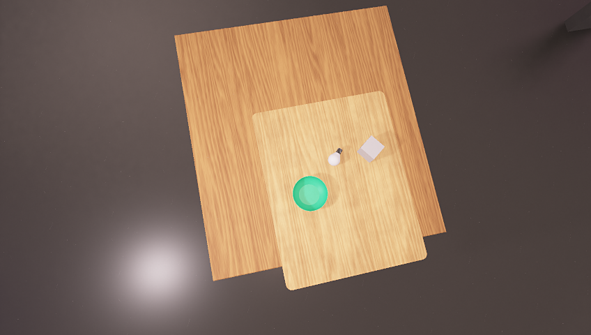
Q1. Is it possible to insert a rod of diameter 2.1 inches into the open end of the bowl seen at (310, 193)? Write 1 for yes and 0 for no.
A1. 1

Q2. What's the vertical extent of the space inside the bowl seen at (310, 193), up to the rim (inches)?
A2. 1.1

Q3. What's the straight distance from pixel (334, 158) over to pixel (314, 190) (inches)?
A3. 4.5

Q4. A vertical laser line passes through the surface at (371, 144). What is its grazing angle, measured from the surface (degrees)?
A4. 90

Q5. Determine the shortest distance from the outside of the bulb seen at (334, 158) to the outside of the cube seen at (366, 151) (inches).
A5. 1.9

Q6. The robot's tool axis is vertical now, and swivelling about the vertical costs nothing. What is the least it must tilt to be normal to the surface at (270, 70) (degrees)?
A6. 0

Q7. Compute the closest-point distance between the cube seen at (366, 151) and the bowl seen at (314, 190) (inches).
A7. 5.8

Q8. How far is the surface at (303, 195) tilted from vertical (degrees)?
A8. 90

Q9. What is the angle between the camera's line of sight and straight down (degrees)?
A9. 12

